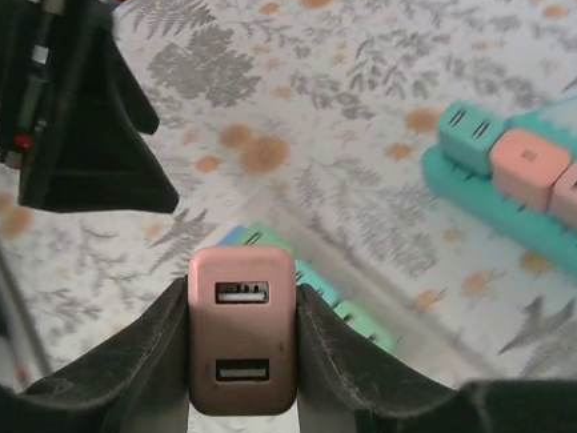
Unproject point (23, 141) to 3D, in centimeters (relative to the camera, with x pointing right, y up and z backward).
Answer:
(-13.2, 3.7, -25.1)

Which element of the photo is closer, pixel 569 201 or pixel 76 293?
pixel 569 201

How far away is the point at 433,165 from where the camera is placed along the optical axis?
39.7 cm

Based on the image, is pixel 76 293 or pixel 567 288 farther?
pixel 76 293

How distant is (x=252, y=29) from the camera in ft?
1.930

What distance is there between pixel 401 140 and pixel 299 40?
0.590 feet

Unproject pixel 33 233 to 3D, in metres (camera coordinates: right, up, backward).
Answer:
(-0.254, -0.017, -0.505)

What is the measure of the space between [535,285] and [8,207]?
1.632ft

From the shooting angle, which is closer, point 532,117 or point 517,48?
point 532,117

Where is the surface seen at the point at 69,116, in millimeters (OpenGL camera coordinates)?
(-99, 45, -230)

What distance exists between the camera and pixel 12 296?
470mm

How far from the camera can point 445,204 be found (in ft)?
1.353

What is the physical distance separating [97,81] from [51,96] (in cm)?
2.2

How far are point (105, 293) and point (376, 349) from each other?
1.293ft

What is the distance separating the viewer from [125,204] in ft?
0.916

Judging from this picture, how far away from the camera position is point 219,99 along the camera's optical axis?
54.1 centimetres

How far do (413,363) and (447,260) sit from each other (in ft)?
0.265

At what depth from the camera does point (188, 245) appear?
451 millimetres

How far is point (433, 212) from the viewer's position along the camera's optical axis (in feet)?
1.350

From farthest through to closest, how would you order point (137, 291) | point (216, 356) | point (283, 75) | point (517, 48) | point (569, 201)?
point (283, 75) > point (517, 48) > point (137, 291) > point (569, 201) > point (216, 356)

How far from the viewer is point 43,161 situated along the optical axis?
233 millimetres

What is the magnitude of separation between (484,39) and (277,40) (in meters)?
0.206

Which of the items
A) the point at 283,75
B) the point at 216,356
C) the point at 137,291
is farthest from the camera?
the point at 283,75
